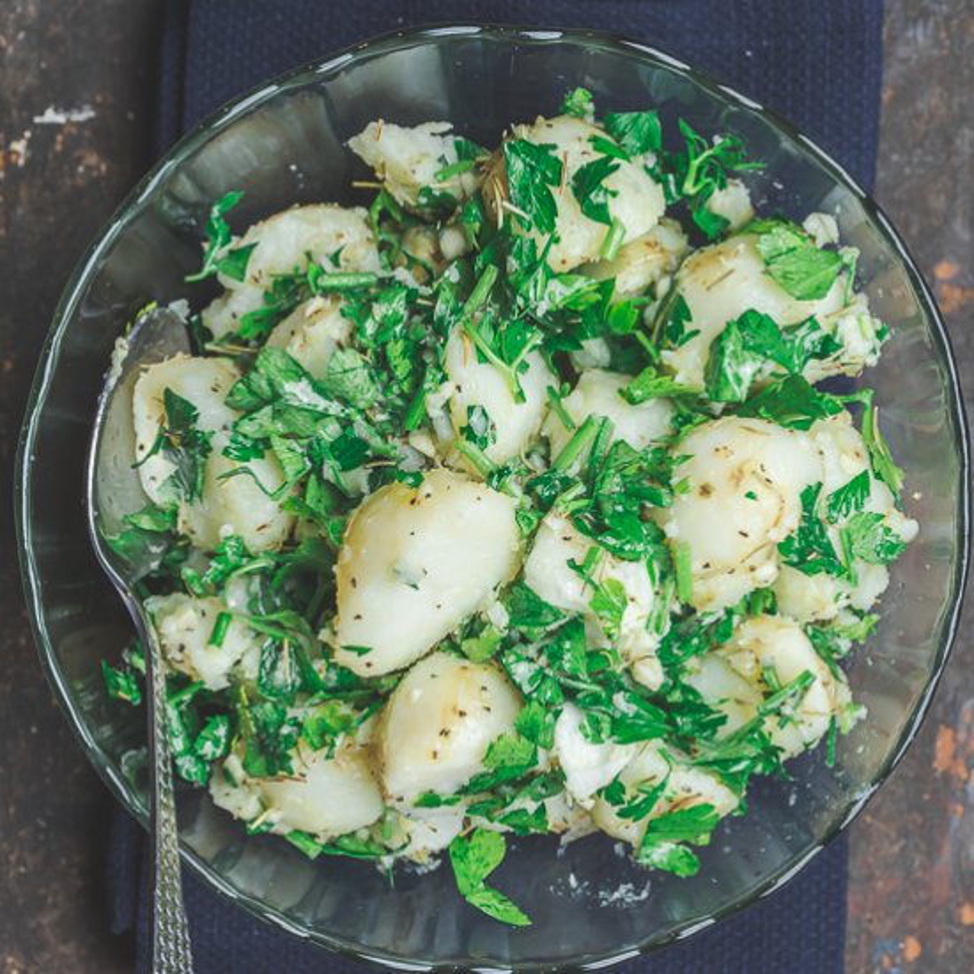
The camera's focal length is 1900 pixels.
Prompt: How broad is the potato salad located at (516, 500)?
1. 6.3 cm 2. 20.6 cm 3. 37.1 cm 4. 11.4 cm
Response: 2

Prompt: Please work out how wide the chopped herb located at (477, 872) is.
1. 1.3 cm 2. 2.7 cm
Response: 1

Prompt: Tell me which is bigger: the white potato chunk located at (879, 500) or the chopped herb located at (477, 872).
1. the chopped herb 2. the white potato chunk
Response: 2

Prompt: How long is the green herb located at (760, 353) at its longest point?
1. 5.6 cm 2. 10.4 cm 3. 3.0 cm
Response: 3

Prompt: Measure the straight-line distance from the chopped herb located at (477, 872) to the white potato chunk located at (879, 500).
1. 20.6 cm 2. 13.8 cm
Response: 2

